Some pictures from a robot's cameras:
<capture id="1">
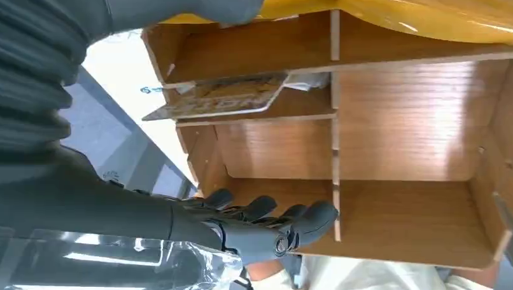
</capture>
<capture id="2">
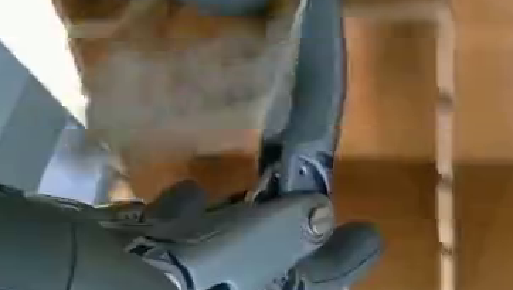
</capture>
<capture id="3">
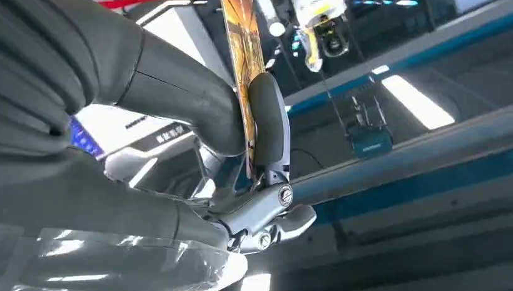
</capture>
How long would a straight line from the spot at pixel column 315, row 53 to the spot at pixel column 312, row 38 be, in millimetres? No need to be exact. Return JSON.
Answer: {"value_mm": 99}
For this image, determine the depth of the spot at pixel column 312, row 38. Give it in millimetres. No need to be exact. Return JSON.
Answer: {"value_mm": 1682}
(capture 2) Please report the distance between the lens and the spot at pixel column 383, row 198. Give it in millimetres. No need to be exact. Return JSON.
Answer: {"value_mm": 214}
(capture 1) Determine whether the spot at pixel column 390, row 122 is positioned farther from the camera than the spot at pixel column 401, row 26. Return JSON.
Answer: {"value": true}
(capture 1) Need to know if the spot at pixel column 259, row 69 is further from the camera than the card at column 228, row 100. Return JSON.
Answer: {"value": true}
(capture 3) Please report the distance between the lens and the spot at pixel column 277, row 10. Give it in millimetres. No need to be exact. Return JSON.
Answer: {"value_mm": 1748}
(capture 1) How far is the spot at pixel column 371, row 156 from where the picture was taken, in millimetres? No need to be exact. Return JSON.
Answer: {"value_mm": 204}
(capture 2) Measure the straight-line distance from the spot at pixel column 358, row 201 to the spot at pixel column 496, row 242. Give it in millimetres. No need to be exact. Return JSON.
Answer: {"value_mm": 46}
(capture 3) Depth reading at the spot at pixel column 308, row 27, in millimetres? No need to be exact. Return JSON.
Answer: {"value_mm": 1672}
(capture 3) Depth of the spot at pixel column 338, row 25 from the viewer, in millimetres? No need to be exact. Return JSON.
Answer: {"value_mm": 1710}
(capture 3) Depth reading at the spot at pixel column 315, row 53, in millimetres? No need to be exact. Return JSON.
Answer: {"value_mm": 1718}
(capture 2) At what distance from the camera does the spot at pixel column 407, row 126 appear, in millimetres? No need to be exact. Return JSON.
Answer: {"value_mm": 208}
